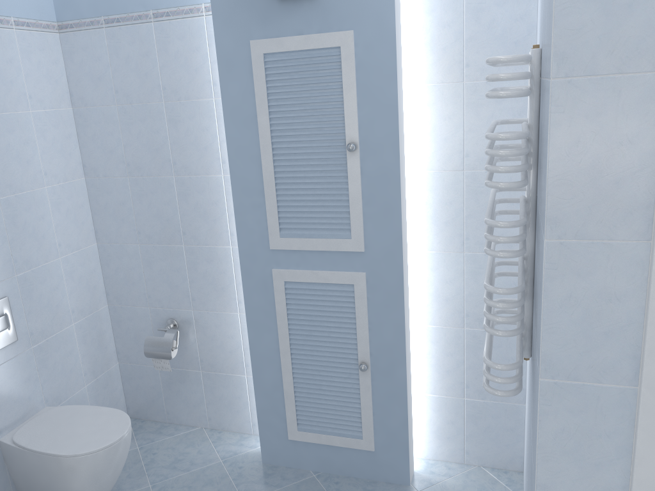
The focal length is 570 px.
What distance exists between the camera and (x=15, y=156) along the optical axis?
239 cm

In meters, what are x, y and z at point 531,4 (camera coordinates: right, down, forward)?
(0.71, -0.84, 1.98)

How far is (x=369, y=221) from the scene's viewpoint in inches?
85.8

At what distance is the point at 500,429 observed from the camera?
2.46 m

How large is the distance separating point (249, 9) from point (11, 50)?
1.06 metres

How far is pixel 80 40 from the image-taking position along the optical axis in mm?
2575

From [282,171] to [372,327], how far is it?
2.37ft

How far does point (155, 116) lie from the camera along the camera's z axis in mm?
2563

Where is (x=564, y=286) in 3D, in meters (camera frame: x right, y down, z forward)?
(0.52, 0.09, 1.23)

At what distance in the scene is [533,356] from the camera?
1.69 m

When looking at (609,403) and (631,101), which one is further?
(609,403)

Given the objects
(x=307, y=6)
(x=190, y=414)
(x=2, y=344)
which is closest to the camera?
(x=307, y=6)

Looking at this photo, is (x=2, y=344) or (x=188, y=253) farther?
(x=188, y=253)

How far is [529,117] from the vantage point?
1618mm

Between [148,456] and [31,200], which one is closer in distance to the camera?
[31,200]

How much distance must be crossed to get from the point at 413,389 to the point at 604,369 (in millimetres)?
1356

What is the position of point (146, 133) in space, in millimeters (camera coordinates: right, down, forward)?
(-829, -512, 2603)

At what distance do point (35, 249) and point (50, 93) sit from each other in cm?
71

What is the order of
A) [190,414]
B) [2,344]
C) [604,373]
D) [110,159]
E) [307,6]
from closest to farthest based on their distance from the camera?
1. [604,373]
2. [307,6]
3. [2,344]
4. [110,159]
5. [190,414]

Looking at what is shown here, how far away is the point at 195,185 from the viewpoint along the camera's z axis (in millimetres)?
2598

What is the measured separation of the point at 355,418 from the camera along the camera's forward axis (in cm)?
244

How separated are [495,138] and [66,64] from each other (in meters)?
2.13

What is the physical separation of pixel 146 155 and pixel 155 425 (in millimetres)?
1445
